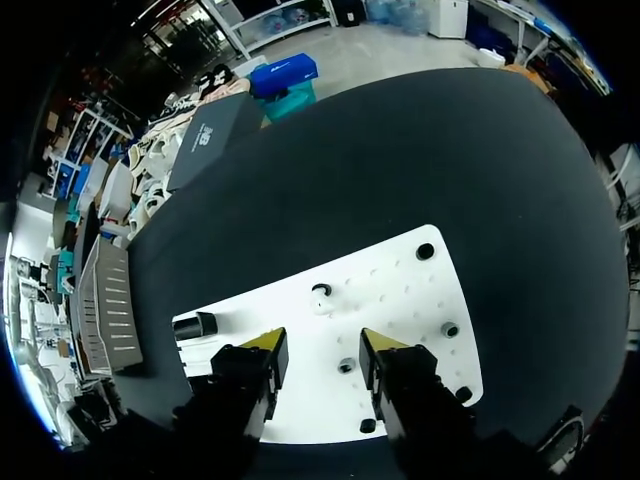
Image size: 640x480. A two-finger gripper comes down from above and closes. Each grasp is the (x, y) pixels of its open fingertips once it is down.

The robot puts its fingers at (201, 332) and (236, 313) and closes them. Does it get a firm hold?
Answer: Yes

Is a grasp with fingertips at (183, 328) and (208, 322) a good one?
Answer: No

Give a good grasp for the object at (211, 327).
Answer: [[199, 326], [237, 309]]

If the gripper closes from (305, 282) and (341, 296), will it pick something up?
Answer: Yes

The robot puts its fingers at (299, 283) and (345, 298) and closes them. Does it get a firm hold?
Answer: Yes

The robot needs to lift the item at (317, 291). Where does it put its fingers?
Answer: [[298, 286], [344, 296]]

